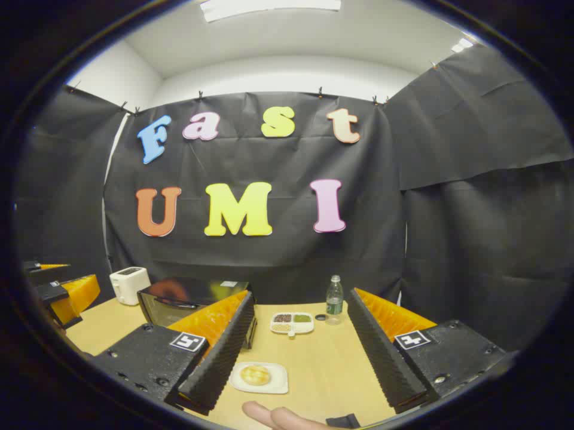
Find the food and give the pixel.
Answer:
[256,375]

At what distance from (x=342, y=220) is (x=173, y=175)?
0.972 meters

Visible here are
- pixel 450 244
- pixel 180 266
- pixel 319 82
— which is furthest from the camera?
pixel 319 82

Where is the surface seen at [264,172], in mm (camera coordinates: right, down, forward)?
(-120, -255, 993)

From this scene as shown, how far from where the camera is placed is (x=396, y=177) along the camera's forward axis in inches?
38.87

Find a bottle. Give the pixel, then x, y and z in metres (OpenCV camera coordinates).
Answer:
[333, 307], at (0.157, 0.364, 0.581)

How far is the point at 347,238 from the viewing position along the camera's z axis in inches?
37.41

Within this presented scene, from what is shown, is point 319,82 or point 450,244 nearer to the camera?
point 450,244

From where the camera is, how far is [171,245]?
909 mm

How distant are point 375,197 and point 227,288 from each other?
88.1cm

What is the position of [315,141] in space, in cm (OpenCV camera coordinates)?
(15.5, -47.5, 101.2)

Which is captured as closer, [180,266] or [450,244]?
[450,244]

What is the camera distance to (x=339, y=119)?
103.2 cm

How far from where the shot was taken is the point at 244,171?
986 millimetres

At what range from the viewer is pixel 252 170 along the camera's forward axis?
98.9cm

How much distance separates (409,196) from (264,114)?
1.009 meters

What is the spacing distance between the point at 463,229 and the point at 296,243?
795 mm

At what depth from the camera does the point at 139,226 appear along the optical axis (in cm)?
90.2

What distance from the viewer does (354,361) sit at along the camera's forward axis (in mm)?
358
